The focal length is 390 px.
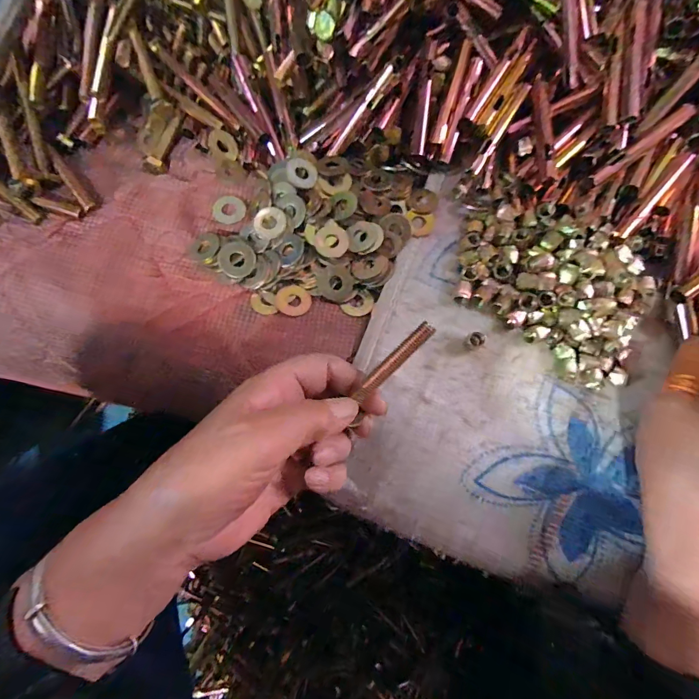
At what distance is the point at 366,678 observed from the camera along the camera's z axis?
0.567 meters

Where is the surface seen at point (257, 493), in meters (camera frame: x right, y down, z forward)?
(-0.042, 0.066, 0.183)

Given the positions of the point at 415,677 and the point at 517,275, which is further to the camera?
the point at 415,677

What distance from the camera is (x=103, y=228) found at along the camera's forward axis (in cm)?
28.9

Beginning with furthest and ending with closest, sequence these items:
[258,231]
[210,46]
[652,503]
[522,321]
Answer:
[210,46] > [258,231] > [522,321] > [652,503]

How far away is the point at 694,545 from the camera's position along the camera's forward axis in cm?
19.4

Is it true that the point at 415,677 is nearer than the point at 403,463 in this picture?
No

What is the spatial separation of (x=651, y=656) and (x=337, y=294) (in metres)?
0.275

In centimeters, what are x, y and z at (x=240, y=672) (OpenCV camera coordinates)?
(-15.3, 46.2, 58.0)

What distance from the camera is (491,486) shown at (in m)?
0.243

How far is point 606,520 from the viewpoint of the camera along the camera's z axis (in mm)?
240

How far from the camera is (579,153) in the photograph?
0.278m

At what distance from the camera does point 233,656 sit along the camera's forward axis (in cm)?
59.2

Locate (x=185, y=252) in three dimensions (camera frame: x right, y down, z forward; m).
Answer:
(-0.118, -0.072, 0.286)

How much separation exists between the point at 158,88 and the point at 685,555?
455mm

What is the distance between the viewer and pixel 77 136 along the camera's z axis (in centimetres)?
30.6

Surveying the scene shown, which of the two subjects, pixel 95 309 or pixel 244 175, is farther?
pixel 244 175

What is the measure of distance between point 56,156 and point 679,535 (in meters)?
0.474

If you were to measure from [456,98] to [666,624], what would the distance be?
14.17 inches

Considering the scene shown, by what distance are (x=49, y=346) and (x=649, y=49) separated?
49.1cm

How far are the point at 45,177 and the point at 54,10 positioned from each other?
13.7cm

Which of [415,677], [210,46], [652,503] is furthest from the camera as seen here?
[415,677]

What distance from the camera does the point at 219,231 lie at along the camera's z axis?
28.8cm
